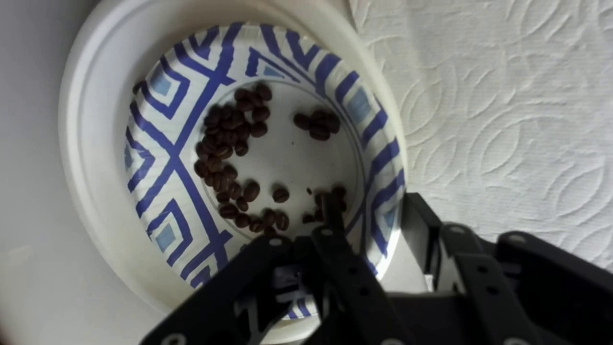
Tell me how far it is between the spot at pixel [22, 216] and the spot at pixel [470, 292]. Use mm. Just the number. 389
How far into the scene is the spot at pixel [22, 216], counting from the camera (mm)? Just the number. 327
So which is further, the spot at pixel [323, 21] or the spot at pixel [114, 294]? spot at pixel [114, 294]
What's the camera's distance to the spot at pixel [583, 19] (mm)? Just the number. 135
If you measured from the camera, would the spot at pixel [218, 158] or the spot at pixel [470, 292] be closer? spot at pixel [470, 292]
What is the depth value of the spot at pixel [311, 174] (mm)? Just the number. 194
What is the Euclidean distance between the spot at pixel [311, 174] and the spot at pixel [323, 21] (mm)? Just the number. 78
